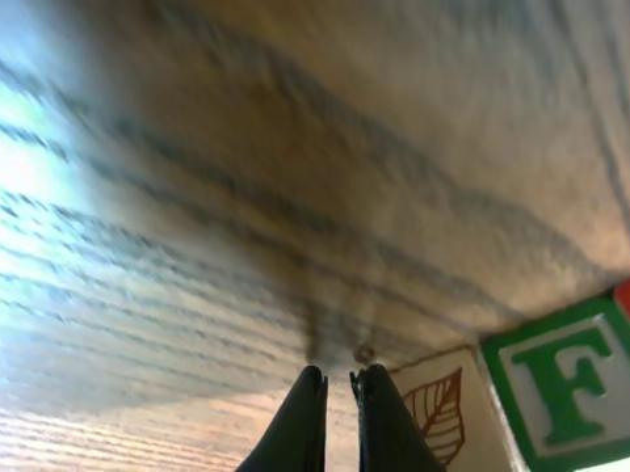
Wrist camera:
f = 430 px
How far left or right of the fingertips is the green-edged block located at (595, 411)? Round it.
Right 5 centimetres
